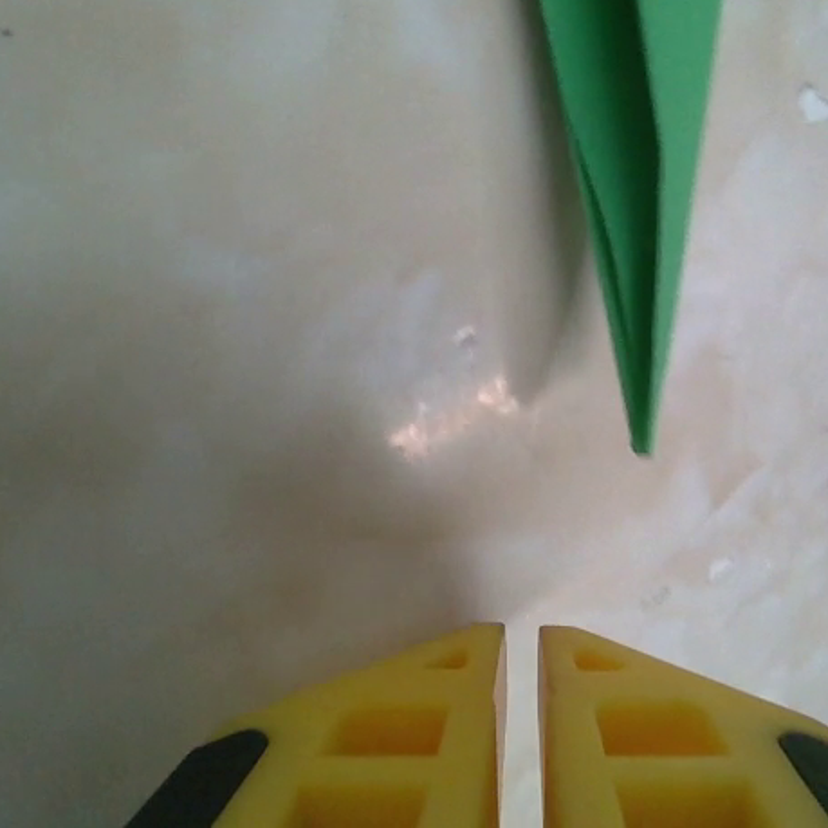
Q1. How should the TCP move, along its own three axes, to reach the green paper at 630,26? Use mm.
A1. The gripper should go 11 millimetres to the right, 75 millimetres up and 16 millimetres forward.

